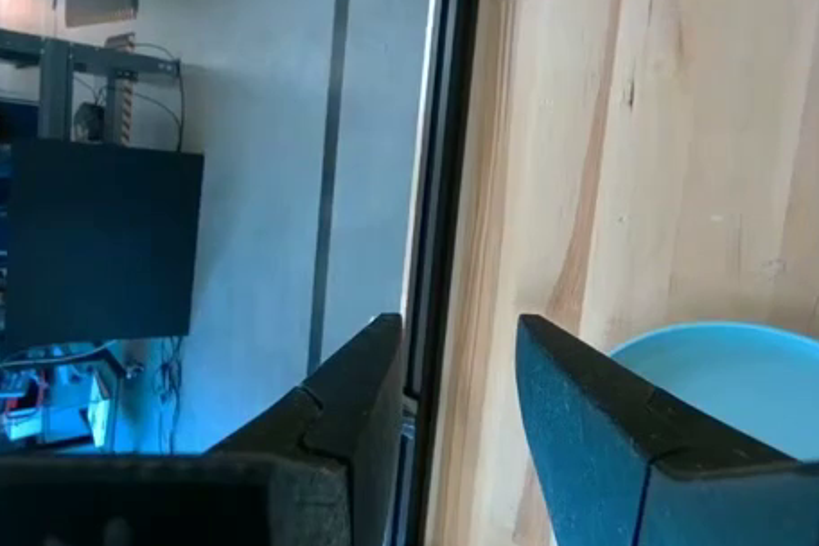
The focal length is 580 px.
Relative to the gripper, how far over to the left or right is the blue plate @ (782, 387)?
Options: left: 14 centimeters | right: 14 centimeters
right: 14 centimeters
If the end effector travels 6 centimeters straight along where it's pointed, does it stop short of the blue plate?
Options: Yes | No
Yes
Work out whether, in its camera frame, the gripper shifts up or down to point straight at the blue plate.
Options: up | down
down
